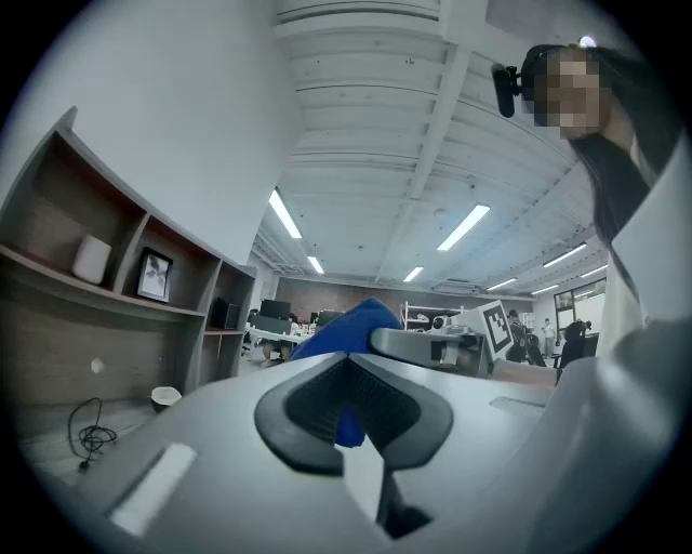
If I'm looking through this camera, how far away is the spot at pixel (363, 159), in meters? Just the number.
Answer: 1.74
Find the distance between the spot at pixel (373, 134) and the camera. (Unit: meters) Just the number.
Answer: 1.42
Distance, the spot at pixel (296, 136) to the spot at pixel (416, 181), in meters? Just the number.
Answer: 1.44
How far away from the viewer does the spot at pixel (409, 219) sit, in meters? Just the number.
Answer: 2.62
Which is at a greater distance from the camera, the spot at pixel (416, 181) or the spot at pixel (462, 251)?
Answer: spot at pixel (462, 251)
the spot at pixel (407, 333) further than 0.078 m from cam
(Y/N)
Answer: Y
